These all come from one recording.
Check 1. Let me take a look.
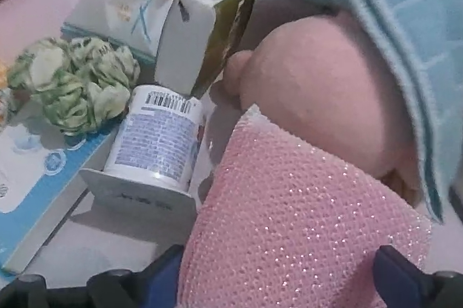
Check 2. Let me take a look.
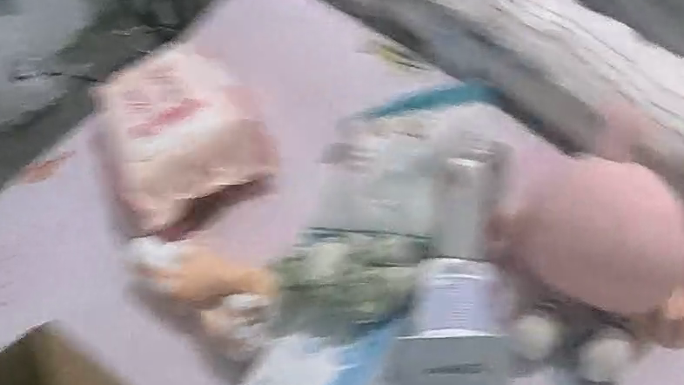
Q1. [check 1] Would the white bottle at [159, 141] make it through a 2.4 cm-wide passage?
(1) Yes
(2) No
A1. (2) No

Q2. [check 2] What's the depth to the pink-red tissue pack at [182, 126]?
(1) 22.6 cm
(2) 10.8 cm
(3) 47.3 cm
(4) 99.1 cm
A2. (3) 47.3 cm

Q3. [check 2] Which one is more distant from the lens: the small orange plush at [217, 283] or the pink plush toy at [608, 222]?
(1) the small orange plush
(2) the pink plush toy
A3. (1) the small orange plush

